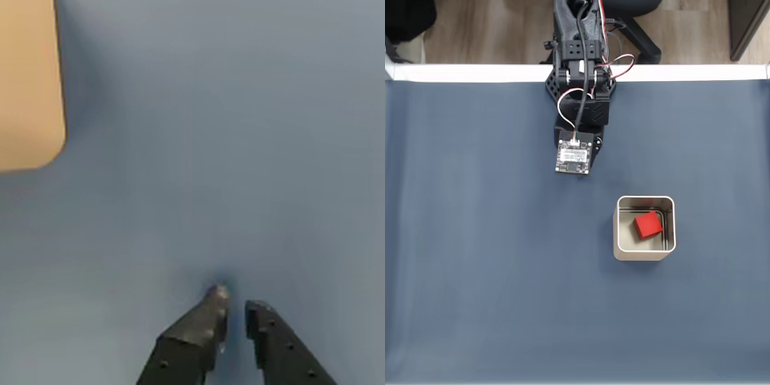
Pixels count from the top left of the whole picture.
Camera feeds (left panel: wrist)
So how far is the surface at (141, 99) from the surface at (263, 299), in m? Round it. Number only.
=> 0.08
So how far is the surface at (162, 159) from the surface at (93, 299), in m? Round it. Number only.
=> 0.05
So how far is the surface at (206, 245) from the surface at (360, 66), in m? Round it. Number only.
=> 0.08
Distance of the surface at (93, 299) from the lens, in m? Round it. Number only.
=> 0.17
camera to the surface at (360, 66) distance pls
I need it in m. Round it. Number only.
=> 0.17
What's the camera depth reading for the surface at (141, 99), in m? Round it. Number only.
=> 0.17
